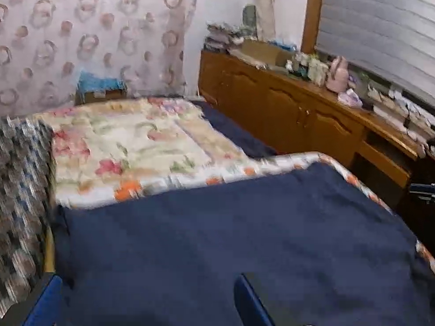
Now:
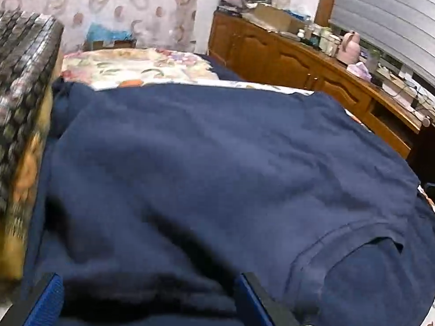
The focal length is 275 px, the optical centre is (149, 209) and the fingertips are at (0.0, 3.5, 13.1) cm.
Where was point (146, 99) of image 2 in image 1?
[145, 218]
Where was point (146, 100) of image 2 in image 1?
[145, 219]
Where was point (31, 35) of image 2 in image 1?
[20, 161]
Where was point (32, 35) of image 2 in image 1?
[21, 160]
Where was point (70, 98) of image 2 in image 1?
[71, 238]
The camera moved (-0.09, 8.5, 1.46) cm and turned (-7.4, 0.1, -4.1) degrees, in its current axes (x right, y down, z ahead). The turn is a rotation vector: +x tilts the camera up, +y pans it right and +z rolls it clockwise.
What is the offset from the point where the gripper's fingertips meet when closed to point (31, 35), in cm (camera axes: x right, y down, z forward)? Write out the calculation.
Match in image 1: (20, 161)
Lens distortion: too large to triangulate
Estimated depth ≈ 20.7 cm
Right of the camera ≈ -11.3 cm
Down from the camera ≈ -16.6 cm
From the fingertips = (right, down, depth) - fingertips = (-11.3, -16.6, 20.7) - (0.0, 3.5, 13.1) = (-11.3, -20.1, 7.6) cm
Would the fingertips close on that exact spot? no
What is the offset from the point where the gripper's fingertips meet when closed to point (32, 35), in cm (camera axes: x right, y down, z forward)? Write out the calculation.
Match in image 1: (21, 160)
Lens distortion: too large to triangulate
Estimated depth ≈ 20.8 cm
Right of the camera ≈ -11.3 cm
Down from the camera ≈ -16.8 cm
From the fingertips = (right, down, depth) - fingertips = (-11.3, -16.8, 20.8) - (0.0, 3.5, 13.1) = (-11.3, -20.3, 7.7) cm
Would the fingertips close on that exact spot? no
